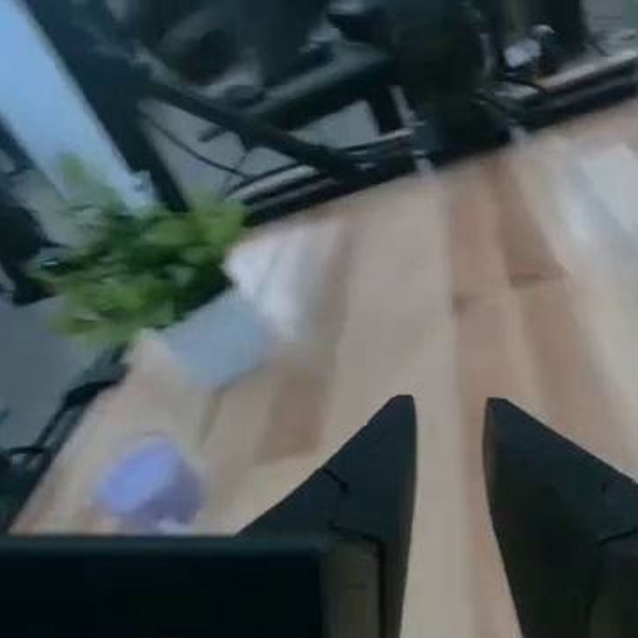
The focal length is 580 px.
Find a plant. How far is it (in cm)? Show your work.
Pixel: (133, 280)
Opposite edges: (77, 248), (226, 288)
Size in the image = √((226 - 77)² + (288 - 248)²) = 154 px
Real size ≈ 9.7 cm
Depth = focal length × real size / size in the image = 580 × 9.7 / 154 = 36.5 cm
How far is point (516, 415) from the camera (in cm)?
9.4
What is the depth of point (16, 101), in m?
3.086
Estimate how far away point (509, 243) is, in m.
0.466
